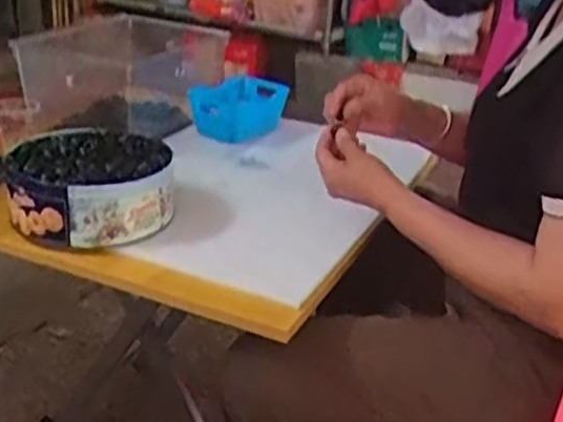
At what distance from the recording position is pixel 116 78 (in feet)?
3.767

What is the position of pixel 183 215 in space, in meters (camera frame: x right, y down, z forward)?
(-0.143, 0.007, 1.132)

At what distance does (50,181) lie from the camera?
833 millimetres

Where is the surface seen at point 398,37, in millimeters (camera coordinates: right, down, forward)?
(352, -523, 2305)

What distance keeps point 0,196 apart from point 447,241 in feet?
1.623

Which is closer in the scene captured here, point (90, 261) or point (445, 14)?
point (90, 261)

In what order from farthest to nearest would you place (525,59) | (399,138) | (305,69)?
(305,69) > (399,138) > (525,59)

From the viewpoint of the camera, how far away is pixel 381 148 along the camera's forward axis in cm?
113.7

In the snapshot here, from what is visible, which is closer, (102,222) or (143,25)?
(102,222)

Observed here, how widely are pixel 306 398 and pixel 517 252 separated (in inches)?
10.34

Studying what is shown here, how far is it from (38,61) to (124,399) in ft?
1.767

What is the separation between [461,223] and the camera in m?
0.784

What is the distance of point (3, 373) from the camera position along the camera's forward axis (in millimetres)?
1401

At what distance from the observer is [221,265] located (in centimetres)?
114.3

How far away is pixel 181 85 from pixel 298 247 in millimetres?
352

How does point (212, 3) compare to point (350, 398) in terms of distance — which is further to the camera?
point (212, 3)

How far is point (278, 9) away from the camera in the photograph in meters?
2.410

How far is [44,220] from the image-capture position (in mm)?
822

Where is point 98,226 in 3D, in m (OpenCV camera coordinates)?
(-0.194, 0.016, 0.825)

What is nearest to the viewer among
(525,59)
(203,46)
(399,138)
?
(525,59)

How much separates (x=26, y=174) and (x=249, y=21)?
1735 millimetres

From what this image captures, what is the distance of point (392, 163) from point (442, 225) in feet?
1.215

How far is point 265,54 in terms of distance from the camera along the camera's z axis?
97.67 inches
